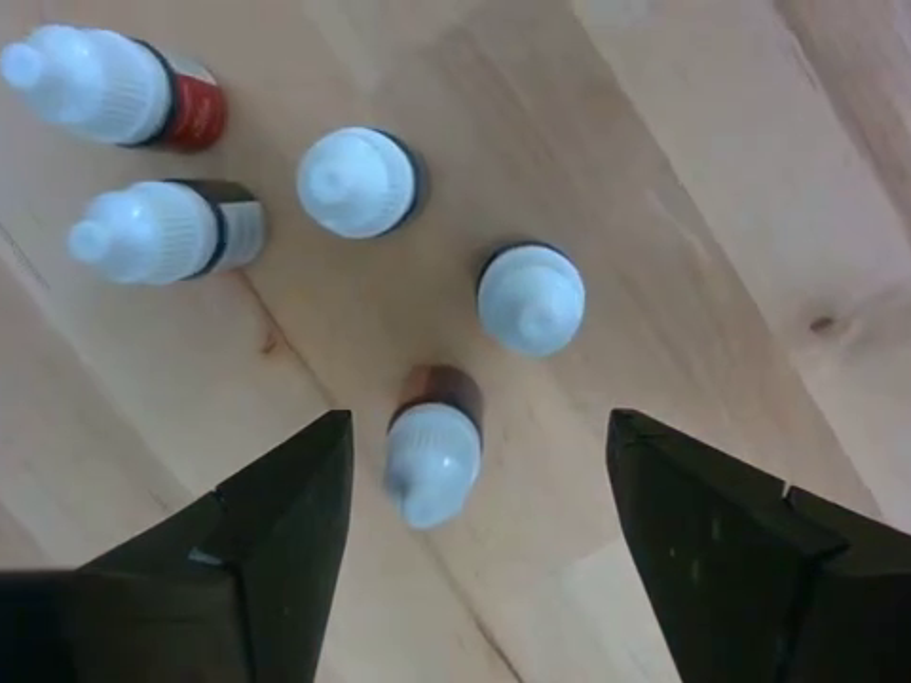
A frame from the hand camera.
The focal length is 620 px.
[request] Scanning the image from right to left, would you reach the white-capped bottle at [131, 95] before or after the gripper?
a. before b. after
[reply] b
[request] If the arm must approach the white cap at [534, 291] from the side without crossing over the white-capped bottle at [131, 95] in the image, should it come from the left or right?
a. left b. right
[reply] b
